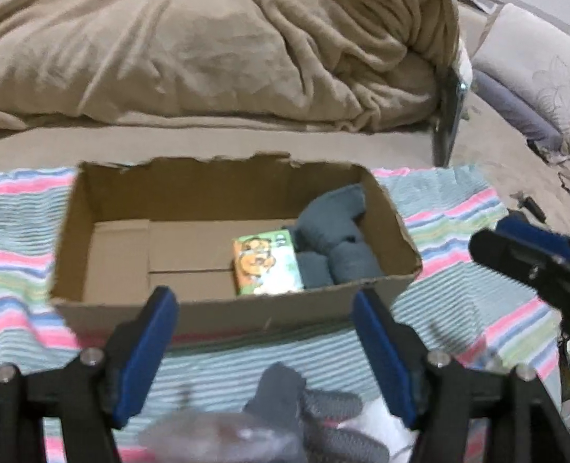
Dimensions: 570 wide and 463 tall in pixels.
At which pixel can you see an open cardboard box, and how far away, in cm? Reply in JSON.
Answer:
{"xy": [118, 310], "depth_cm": 16.1}

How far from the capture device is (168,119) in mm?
428

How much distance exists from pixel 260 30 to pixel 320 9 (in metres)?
0.110

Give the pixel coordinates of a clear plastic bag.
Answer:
(223,446)

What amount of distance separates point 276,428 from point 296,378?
0.173 feet

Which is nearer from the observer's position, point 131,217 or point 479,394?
point 479,394

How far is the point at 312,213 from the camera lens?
27.4 cm

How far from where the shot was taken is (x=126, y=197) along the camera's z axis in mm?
248

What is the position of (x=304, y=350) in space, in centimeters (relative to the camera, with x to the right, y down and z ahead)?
(1.5, 8.9, 23.0)

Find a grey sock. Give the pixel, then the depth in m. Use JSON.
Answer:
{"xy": [338, 441], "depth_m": 0.166}

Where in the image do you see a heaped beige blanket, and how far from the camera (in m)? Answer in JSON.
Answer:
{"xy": [186, 37], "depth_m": 0.375}

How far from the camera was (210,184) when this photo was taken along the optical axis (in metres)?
0.264

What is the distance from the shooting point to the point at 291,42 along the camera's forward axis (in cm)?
43.3

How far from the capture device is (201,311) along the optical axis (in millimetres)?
183

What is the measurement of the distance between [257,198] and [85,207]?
15.1cm

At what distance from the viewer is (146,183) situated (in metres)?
0.246

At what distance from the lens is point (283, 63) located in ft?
1.426

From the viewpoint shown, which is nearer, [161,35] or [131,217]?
[131,217]

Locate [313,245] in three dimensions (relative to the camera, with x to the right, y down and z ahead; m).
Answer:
(0.024, 0.012, 0.268)

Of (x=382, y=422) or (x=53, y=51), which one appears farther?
(x=53, y=51)

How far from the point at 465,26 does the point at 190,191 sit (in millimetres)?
1784
